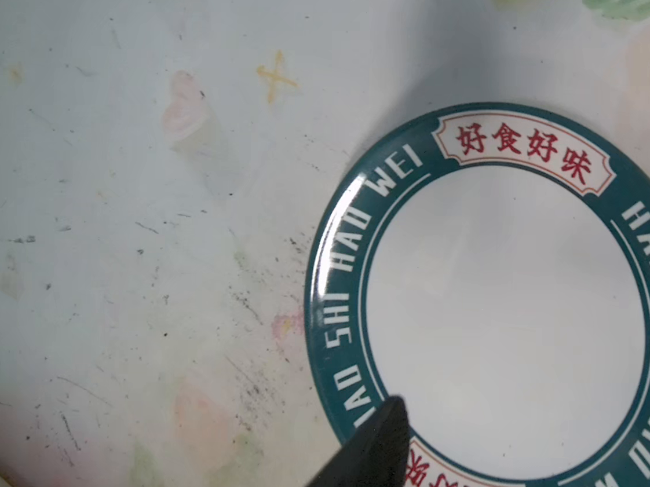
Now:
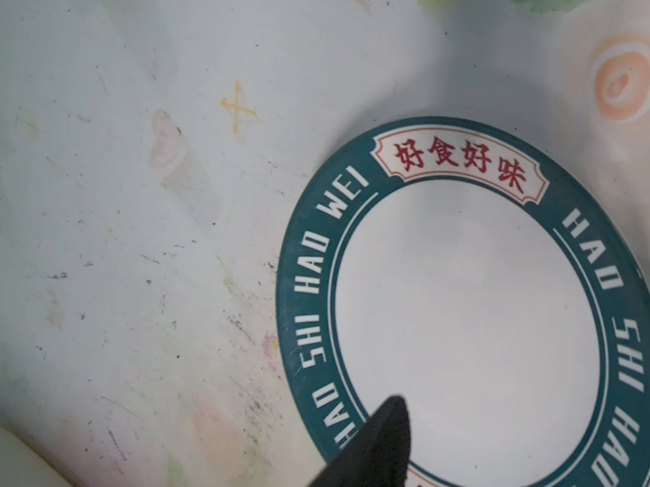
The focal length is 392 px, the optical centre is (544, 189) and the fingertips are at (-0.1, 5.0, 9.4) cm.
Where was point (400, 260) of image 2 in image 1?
[445, 242]
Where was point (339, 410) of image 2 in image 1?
[361, 394]
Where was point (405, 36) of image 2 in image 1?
[471, 26]
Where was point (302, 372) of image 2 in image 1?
[325, 352]
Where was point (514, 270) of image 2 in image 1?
[565, 260]
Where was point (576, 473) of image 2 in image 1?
[612, 460]
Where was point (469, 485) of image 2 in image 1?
[495, 473]
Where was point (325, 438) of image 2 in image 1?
[343, 421]
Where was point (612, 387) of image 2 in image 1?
out of view
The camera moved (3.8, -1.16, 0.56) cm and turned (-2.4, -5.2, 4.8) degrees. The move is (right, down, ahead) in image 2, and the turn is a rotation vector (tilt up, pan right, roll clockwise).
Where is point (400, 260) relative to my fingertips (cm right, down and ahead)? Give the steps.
Match in image 1: (445, 242)
Lens distortion: small
Without the rotation = (445, 242) rotated by (2.4, 5.2, -4.8) degrees = (486, 231)
Disparity in x = 486 − 400 = 86 px
Pixels from centre = 486 − 544 = -58 px
Depth = (focal length × move right − pixels from centre × move ahead) ÷ disparity = (392 × 3.8 − (-58) × 0.56) ÷ 86 = (1489.6 − (-32.48)) ÷ 86 = 1522.08 ÷ 86 = 17.7 cm
Right of the camera ≈ -6.5 cm
Down from the camera ≈ 3.0 cm
From the fingertips = (right, down, depth) − fingertips = (-6.5, 3.0, 17.7) − (-0.1, 5.0, 9.4) = (-6.4, -2.0, 8.3) cm
Between the fingers? no
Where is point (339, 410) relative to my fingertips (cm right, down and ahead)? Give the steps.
Match in image 1: (361, 394)
Lens distortion: small
Without the rotation = (361, 394) rotated by (2.4, 5.2, -4.8) degrees = (422, 379)
Disparity in x = 422 − 339 = 83 px
Pixels from centre = 422 − 544 = -122 px
Depth = (focal length × move right − pixels from centre × move ahead) ÷ disparity = (392 × 3.8 − (-122) × 0.56) ÷ 83 = (1489.6 − (-68.32)) ÷ 83 = 1557.92 ÷ 83 = 18.8 cm
Right of the camera ≈ -9.9 cm
Down from the camera ≈ 10.0 cm
From the fingertips = (right, down, depth) − fingertips = (-9.9, 10.0, 18.8) − (-0.1, 5.0, 9.4) = (-9.8, 5.0, 9.4) cm
Between the fingers? no
